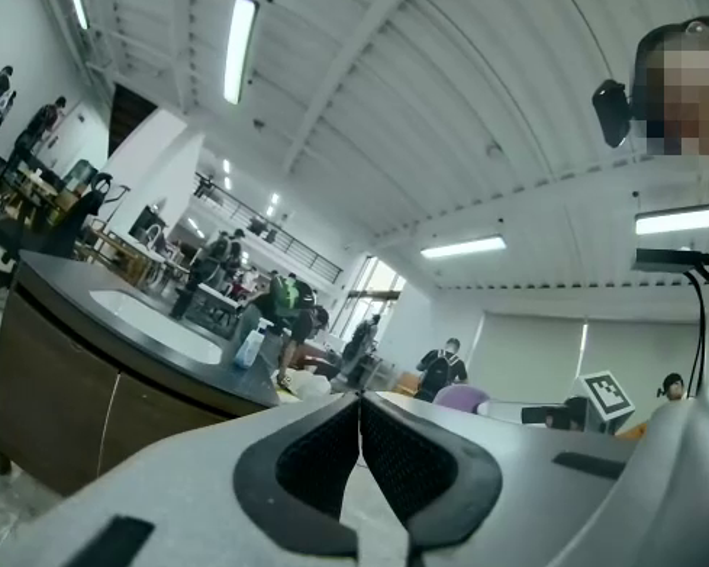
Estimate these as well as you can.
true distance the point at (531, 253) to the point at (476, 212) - 1.0 m
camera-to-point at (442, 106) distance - 1.5 m
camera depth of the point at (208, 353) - 0.6 m
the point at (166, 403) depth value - 0.4 m
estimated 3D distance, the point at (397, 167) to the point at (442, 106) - 0.9 m
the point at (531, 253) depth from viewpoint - 2.4 m
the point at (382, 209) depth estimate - 3.2 m
